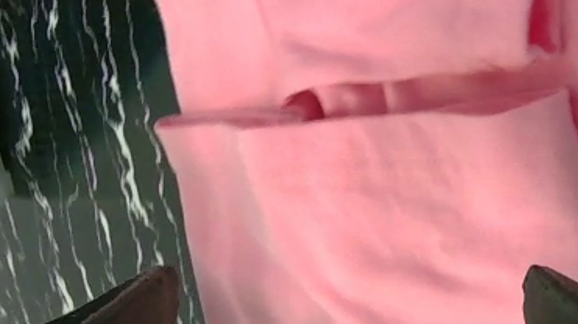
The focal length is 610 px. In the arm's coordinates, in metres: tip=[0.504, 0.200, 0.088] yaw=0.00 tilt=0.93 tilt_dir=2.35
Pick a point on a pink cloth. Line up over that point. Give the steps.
Pink cloth: at (382, 148)
Going straight down, the gripper lands at: (481, 226)
Error right in the picture ≈ -0.037 m
Error up in the picture ≈ 0.021 m
Picture right, in the arm's axes = (cos(yaw), sin(yaw)) = (cos(0.00), sin(0.00)) = (1.000, 0.000)
Picture up, in the arm's axes = (-sin(yaw), cos(yaw)) = (0.000, 1.000)
Move = error right × picture right + error up × picture up = -0.037 × (1.000, 0.000) + 0.021 × (0.000, 1.000) = (-0.037, 0.021) m
Target = tip + move = (0.504, 0.200) + (-0.037, 0.021) = (0.467, 0.221) m
Distance to move = √((-0.037)² + 0.021²) = 0.043 m
Already lined up (within 0.02 m)? 0.043 ≥ 0.02, so no
